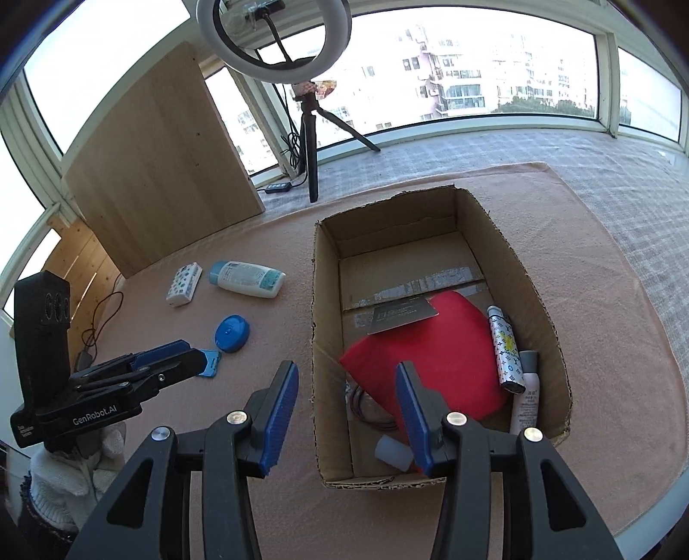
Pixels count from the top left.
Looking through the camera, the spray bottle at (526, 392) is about 6 inches away.
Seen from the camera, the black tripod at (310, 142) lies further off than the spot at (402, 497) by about 9 inches.
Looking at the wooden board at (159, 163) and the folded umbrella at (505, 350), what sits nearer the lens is the folded umbrella.
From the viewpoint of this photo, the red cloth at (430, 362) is 7 inches away.
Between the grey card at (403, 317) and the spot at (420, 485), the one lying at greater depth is the grey card at (403, 317).
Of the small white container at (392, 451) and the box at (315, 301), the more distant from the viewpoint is the box.
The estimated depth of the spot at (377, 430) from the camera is 8 inches.
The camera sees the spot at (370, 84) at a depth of 17 inches.
